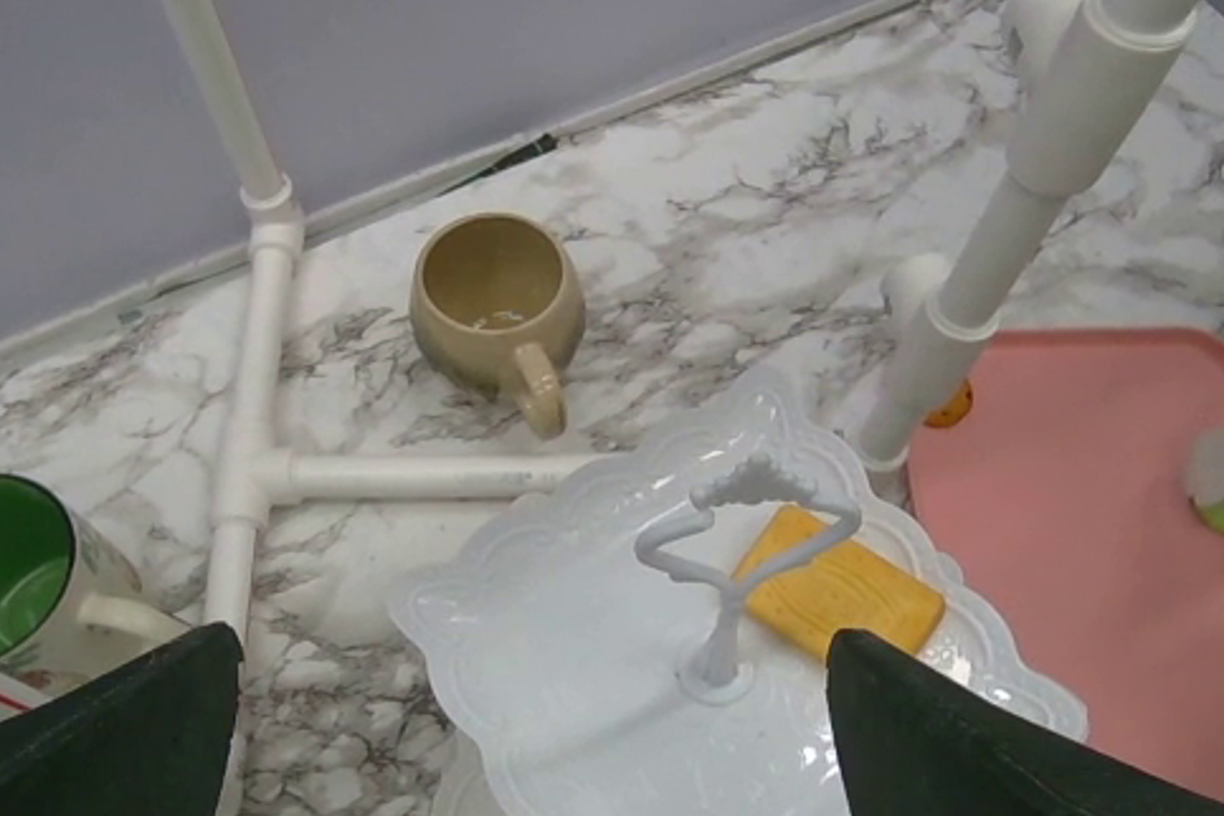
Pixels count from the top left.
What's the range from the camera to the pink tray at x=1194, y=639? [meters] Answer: roughly 0.551 m
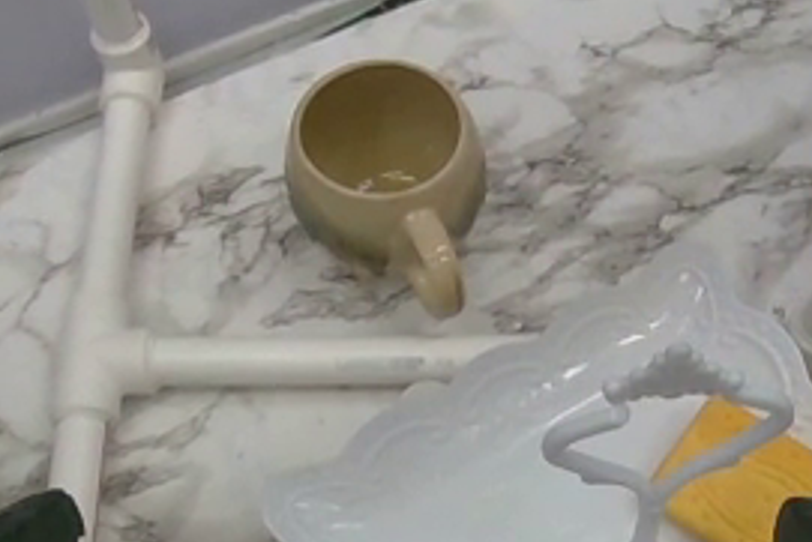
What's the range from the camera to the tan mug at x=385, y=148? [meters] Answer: roughly 0.622 m
